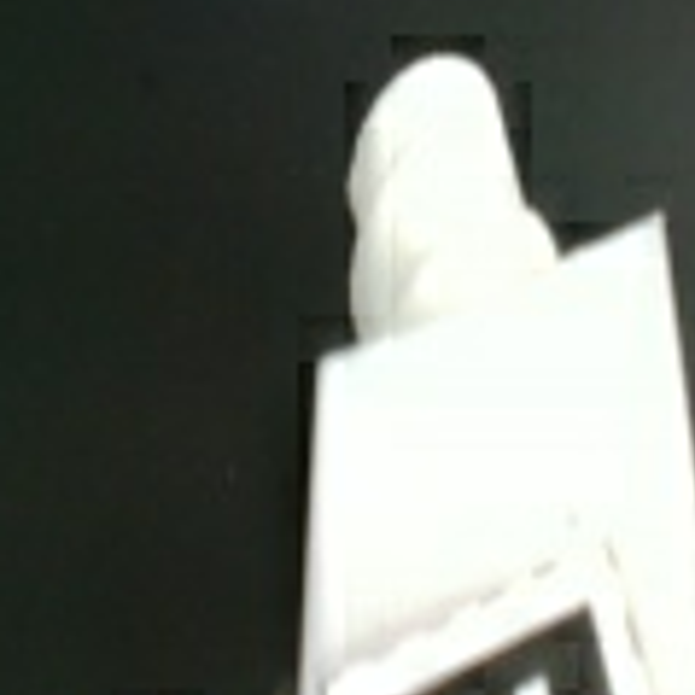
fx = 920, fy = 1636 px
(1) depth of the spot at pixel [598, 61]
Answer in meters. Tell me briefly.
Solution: Approximately 0.146 m.
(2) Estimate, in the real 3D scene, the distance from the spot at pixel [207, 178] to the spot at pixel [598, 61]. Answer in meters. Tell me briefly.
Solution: My estimate is 0.064 m.
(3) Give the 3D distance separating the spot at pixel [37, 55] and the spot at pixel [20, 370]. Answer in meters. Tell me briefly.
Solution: 0.038 m or so.
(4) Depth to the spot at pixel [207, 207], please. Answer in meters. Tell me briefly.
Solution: It's roughly 0.145 m from the lens.
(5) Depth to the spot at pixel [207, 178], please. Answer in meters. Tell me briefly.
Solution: Around 0.148 m.
